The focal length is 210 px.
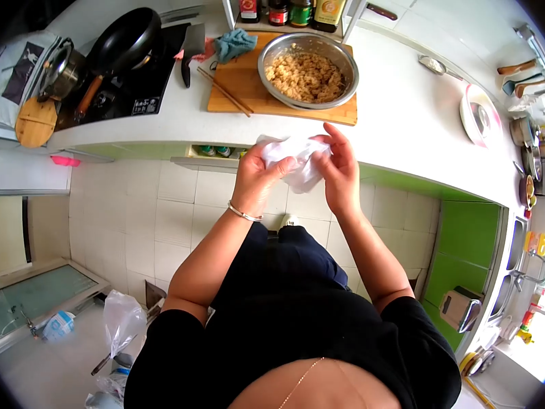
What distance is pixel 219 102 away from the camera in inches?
21.12

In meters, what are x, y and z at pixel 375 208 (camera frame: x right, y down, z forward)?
(0.711, 0.022, 1.319)

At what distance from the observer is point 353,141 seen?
55.1cm

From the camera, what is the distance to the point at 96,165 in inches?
49.93

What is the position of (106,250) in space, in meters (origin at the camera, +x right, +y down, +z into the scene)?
(-1.297, 0.348, 1.221)

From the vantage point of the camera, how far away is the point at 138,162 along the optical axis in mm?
1256

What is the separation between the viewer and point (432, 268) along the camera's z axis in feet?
4.01

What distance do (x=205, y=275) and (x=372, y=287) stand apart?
302 millimetres

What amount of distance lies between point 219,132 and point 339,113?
34.6cm

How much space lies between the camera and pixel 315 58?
19.76 inches

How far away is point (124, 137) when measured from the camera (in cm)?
60.3

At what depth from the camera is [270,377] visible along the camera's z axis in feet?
0.45

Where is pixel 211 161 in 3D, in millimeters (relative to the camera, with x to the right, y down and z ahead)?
(-206, -146, 683)

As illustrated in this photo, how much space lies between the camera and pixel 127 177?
1241 mm
